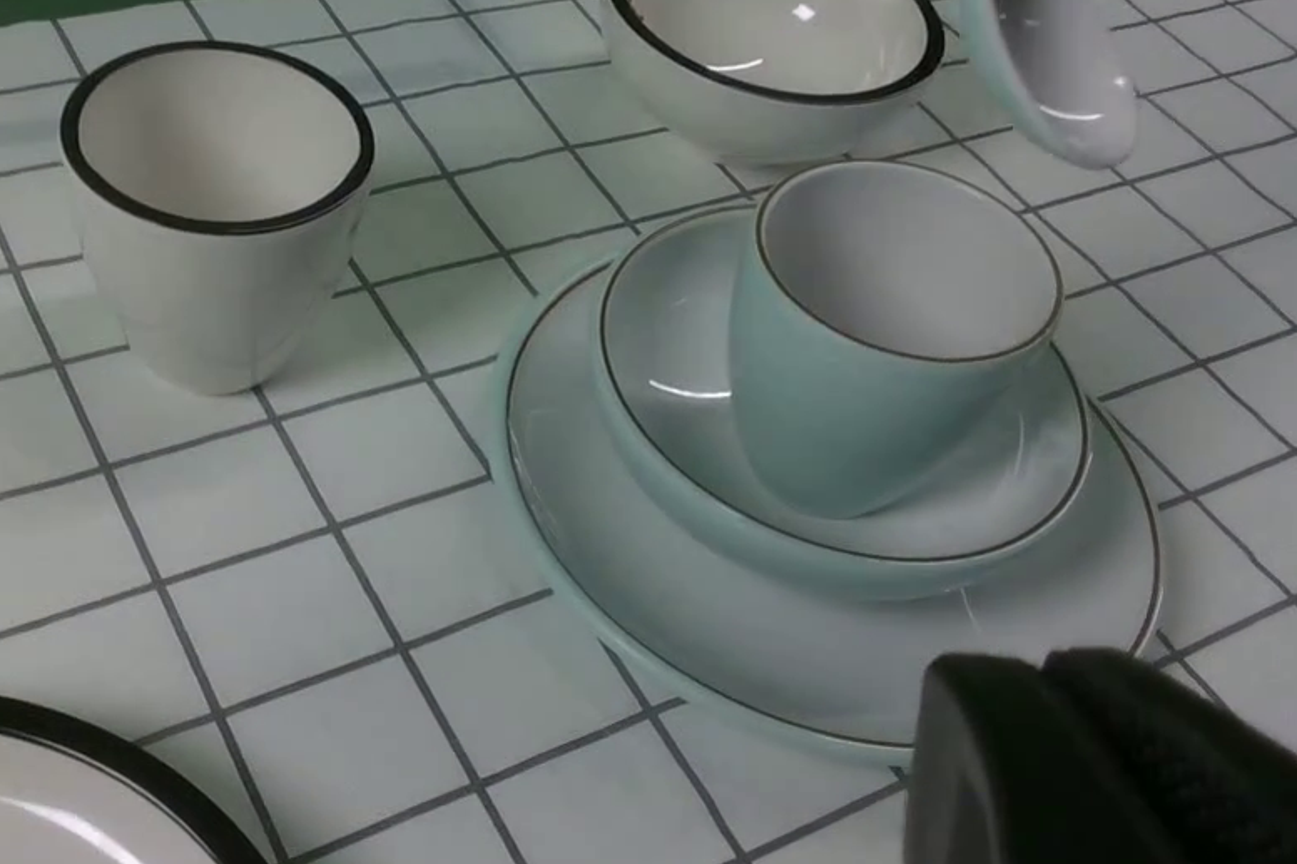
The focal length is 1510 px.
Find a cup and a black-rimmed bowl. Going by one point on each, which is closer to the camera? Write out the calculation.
Cup: pixel (869, 350), depth: about 35.3 cm
Black-rimmed bowl: pixel (773, 30), depth: about 54.1 cm
Comparison: 35.3 < 54.1
Answer: cup
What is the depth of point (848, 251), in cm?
42.2
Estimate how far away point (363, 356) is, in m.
0.440
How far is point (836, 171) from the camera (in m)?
0.400
